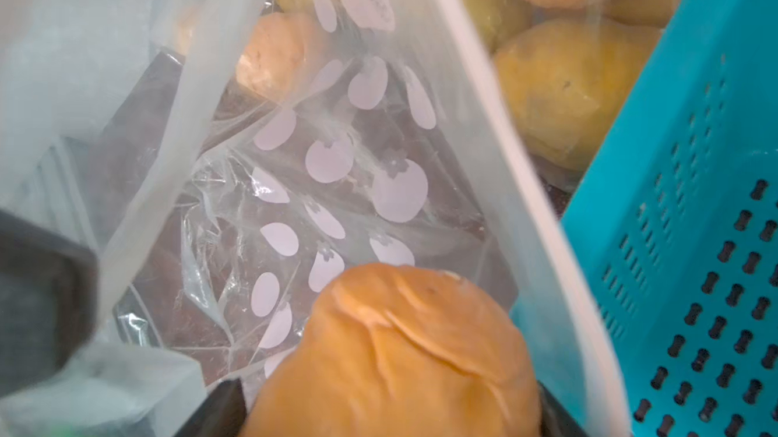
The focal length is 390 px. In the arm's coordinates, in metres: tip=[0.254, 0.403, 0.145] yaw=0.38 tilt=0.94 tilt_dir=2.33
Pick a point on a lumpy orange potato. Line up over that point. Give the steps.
Lumpy orange potato: pixel (396, 383)
Spot straight below the gripper: (376, 396)
Offset right in the image ~ 0.016 m
Offset up in the image ~ 0.005 m
Image right, in the arm's axes = (cos(yaw), sin(yaw)) = (cos(0.38), sin(0.38)) = (0.929, 0.371)
Image up, in the arm's axes = (-sin(yaw), cos(yaw)) = (-0.371, 0.929)
Move = offset right * image right + offset up * image up = 0.016 * (0.929, 0.371) + 0.005 * (-0.371, 0.929) = (0.013, 0.011) m
Target = tip + move = (0.254, 0.403) + (0.013, 0.011) = (0.267, 0.414) m
Length of the move = sqrt(0.013**2 + 0.011**2) = 0.017 m
Already lined up (within 0.02 m)? 0.017 < 0.02, so yes
